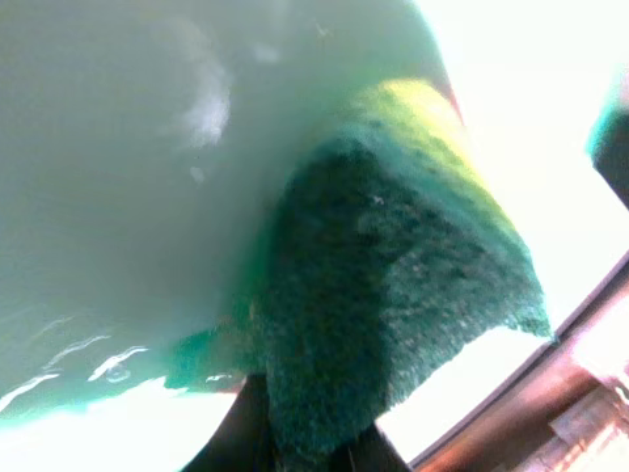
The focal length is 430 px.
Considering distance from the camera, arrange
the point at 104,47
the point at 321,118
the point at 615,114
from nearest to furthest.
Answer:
the point at 104,47 < the point at 321,118 < the point at 615,114

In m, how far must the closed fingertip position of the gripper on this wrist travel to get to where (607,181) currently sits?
0.093

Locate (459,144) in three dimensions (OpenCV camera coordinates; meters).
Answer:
(0.028, -0.018, 0.085)

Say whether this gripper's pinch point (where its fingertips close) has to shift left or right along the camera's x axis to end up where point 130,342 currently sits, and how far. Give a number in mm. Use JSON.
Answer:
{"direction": "left", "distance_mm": 27}

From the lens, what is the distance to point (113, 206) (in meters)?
0.056

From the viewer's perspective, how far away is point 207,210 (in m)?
0.065

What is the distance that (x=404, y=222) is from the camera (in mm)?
77

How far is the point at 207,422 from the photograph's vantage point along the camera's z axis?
99mm

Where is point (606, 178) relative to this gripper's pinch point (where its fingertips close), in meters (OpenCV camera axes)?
(0.078, -0.048, 0.014)

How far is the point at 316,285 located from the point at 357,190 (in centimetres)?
1.8

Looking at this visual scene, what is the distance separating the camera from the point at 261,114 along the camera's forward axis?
6.1 centimetres

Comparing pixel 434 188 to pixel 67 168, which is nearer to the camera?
pixel 67 168

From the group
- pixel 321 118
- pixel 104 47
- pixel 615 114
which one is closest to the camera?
pixel 104 47

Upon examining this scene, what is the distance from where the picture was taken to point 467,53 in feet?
0.248

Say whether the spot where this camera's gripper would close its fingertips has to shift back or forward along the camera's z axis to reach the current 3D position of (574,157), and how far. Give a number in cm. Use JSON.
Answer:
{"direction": "forward", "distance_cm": 2.7}

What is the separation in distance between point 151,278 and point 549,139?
100 millimetres

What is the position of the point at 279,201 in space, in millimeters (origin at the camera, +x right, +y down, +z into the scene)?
(-6, -6, 73)

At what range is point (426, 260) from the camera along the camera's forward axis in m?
0.079

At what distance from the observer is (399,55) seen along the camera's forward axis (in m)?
0.068

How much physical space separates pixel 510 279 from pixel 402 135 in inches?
1.41

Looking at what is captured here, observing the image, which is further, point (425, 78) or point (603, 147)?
point (603, 147)

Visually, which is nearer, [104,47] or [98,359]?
[104,47]

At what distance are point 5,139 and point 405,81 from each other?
0.059 meters

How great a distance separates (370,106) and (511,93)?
0.037 metres

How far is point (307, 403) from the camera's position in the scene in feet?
0.227

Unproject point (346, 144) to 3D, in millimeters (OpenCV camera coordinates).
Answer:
(5, -15, 73)
